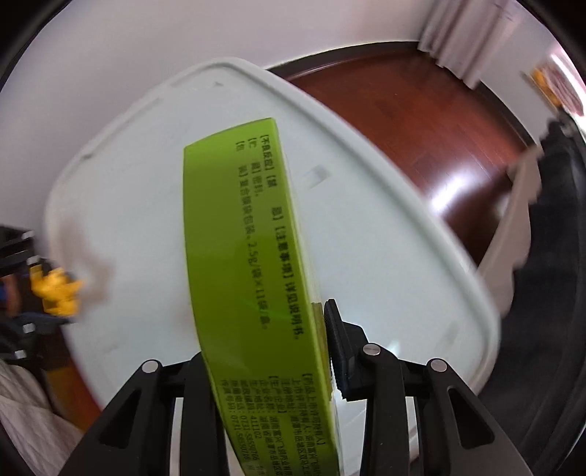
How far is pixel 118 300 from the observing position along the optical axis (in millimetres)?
193

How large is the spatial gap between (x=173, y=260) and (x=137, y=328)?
0.088 metres

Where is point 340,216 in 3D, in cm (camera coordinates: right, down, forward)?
(4.5, -3.6, 21.8)

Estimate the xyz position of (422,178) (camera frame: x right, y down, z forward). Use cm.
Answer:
(45.4, -26.6, 67.5)

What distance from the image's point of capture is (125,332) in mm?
185

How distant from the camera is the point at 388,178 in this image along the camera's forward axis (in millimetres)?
246

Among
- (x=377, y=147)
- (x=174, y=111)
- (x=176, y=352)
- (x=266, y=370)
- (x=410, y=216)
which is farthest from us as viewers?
(x=377, y=147)

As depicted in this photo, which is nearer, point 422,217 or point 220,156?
point 220,156

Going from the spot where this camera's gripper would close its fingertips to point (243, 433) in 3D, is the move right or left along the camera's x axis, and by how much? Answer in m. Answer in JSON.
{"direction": "left", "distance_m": 0.017}

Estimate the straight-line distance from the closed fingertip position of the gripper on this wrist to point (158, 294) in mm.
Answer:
158

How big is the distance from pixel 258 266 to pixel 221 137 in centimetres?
4.4

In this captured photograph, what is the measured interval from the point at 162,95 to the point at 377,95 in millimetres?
887

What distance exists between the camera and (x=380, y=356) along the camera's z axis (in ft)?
0.238

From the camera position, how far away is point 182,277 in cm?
20.3

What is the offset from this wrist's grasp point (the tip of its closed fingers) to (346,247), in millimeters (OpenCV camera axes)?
(48, -42, 83)

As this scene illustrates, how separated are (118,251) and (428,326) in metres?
0.357

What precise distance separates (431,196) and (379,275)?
641 millimetres

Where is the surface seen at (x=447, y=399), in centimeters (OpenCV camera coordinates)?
(4.7, 4.6, 4.7)

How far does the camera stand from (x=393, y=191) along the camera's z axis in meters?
0.242

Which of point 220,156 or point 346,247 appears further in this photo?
point 346,247

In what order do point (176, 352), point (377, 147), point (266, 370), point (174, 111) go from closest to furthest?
point (266, 370) → point (176, 352) → point (174, 111) → point (377, 147)

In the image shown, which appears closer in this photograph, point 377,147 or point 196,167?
point 196,167

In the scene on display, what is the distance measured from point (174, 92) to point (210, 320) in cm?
39.5

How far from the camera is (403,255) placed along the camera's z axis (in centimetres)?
21.0

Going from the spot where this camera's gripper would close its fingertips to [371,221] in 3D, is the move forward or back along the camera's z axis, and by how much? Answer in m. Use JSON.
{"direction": "forward", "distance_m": 0.088}

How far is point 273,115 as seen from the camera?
24.9 centimetres

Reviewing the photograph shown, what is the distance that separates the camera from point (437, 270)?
0.668 ft
